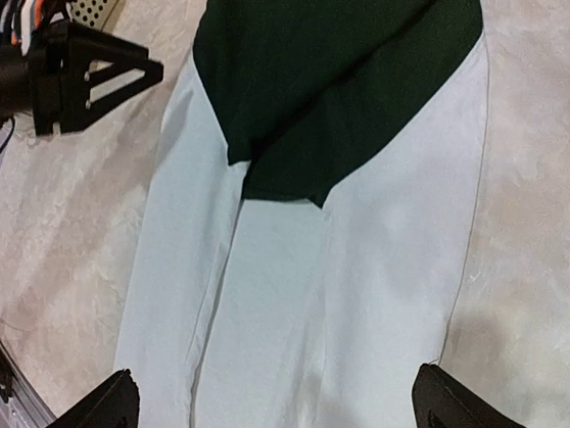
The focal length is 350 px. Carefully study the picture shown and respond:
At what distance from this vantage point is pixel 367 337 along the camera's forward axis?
0.207m

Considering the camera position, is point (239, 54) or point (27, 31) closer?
point (27, 31)

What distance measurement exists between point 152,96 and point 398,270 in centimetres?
29.5

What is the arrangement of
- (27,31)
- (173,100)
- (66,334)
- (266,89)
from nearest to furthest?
1. (27,31)
2. (266,89)
3. (173,100)
4. (66,334)

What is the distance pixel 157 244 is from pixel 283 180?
130 mm

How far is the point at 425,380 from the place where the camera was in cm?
8.9

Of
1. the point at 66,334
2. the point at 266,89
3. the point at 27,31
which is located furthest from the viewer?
the point at 66,334

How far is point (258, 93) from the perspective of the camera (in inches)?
10.36

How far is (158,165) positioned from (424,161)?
0.226 metres

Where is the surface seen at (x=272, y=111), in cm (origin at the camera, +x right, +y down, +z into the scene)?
(-0.9, -7.6, 25.3)

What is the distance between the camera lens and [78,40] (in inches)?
7.05

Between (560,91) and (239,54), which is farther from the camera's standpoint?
(239,54)

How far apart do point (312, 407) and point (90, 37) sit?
0.323m

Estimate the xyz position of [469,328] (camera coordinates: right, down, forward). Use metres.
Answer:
(0.111, 0.068, 0.182)

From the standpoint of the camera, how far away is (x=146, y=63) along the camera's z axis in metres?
0.228

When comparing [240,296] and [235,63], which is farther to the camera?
[235,63]

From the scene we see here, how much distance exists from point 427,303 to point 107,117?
38.4 centimetres

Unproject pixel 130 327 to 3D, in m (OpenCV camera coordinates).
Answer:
(-0.143, 0.106, 0.291)

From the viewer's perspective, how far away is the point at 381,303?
20.8 cm

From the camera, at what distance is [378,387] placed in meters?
0.197

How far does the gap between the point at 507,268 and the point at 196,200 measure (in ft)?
0.767

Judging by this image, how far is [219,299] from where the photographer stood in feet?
0.836

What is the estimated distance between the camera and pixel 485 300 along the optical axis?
0.182 metres
